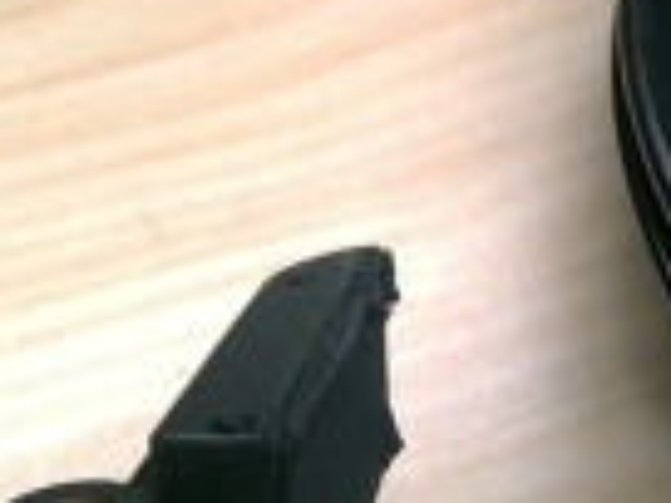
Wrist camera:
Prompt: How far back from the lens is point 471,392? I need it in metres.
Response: 0.155 m

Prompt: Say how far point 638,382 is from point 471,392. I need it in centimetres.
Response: 2.5 cm

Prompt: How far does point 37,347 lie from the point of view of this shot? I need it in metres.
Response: 0.161 m

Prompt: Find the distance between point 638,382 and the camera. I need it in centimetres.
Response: 15.4 cm

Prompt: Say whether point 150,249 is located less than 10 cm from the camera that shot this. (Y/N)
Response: N

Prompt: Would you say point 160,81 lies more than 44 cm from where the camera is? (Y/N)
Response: N

